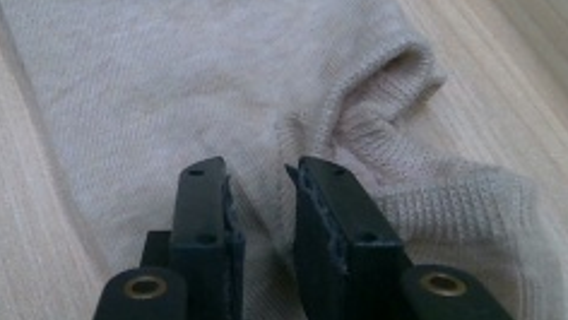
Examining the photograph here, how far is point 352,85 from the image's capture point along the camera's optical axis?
11.0 centimetres

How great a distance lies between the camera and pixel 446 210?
9.7cm

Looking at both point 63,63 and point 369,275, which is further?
point 63,63

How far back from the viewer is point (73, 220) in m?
0.111

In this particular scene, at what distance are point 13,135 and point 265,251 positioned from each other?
0.068 meters

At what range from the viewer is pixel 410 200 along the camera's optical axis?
99 millimetres

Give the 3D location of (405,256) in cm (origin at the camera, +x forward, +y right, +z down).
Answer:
(6.9, 1.5, 1.2)

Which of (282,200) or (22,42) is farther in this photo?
(22,42)

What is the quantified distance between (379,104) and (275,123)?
2.2 centimetres

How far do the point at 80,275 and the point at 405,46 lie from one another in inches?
3.29

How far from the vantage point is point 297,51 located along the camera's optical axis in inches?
4.67

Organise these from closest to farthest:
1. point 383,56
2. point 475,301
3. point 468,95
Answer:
point 475,301 → point 383,56 → point 468,95

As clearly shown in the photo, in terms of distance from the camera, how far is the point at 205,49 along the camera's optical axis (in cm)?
11.6

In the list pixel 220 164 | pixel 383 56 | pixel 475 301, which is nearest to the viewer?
pixel 475 301

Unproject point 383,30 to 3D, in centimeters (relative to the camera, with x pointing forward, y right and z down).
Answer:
(11.6, 2.1, -2.8)

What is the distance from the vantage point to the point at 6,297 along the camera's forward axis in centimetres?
10.5

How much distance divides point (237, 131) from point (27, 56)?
6.0 cm

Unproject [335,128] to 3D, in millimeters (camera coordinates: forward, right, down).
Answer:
(108, 10, -6)

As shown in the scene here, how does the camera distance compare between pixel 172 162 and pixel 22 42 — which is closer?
pixel 172 162

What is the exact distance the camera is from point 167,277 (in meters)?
0.063

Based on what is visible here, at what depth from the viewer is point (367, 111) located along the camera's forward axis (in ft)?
0.360

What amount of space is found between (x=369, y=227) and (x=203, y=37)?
0.217 feet

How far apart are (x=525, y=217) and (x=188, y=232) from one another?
0.063 meters
